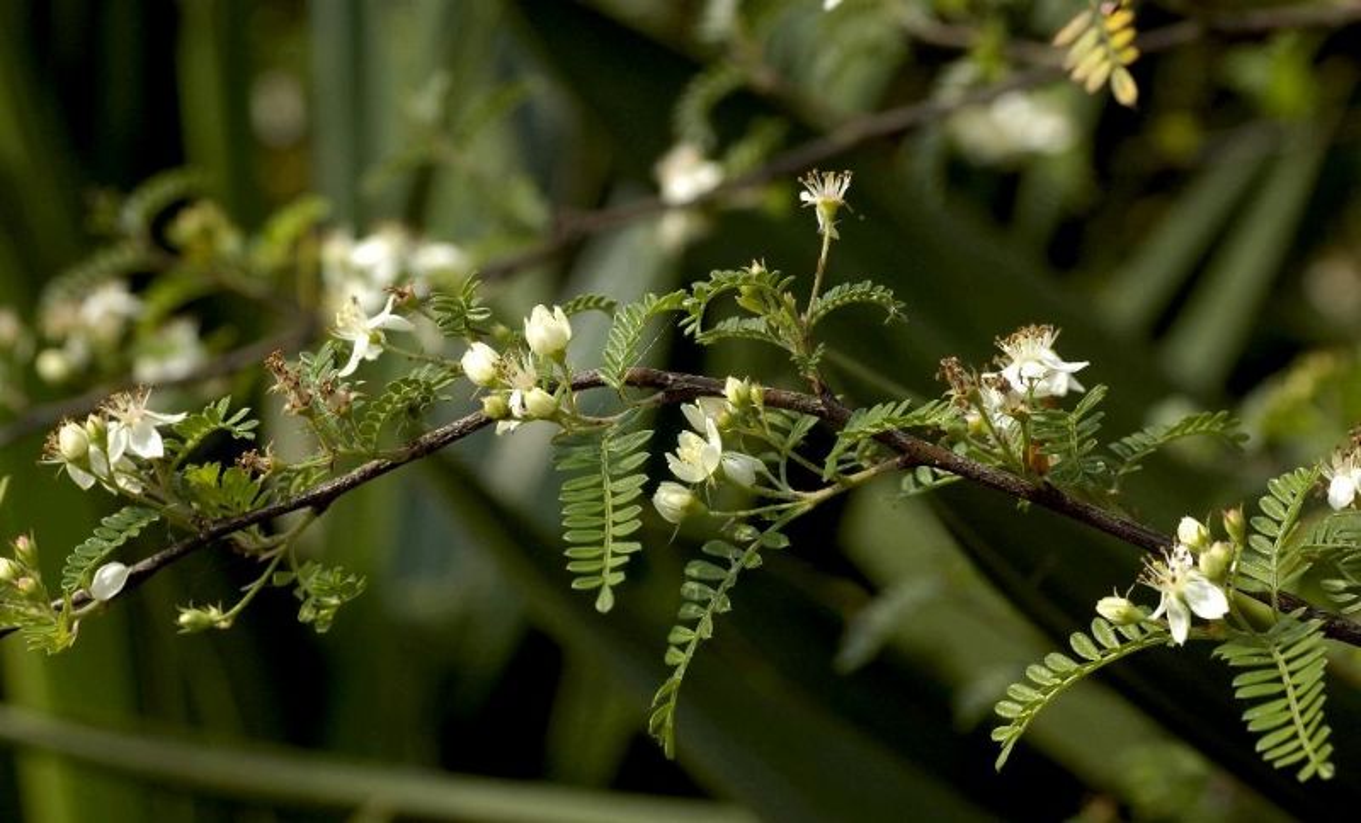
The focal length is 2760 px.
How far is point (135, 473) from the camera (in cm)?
47.7
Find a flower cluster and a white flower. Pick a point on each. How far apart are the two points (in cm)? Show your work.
Flower cluster: at (1013, 380), depth ≈ 47.3 cm
White flower: at (1183, 592), depth ≈ 44.3 cm
Difference in the image plane ≈ 4.2 cm
Depth difference = 47.3 - 44.3 = 3.0 cm
Total distance = sqrt(difference in the image plane^2 + depth difference^2) = sqrt(4.2^2 + 3.0^2) = 5.2 cm
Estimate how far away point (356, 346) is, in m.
0.491
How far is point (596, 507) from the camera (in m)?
0.454
